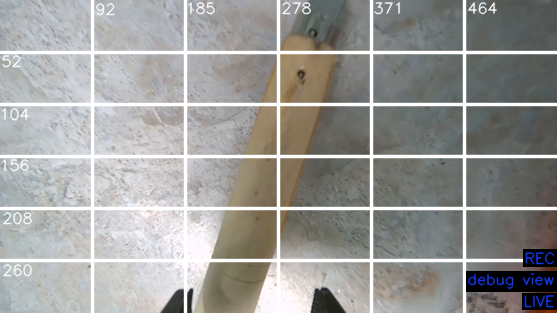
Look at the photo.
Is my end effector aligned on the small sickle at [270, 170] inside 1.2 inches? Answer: No
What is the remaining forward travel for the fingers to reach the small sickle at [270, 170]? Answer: Approx. 0.7 inches
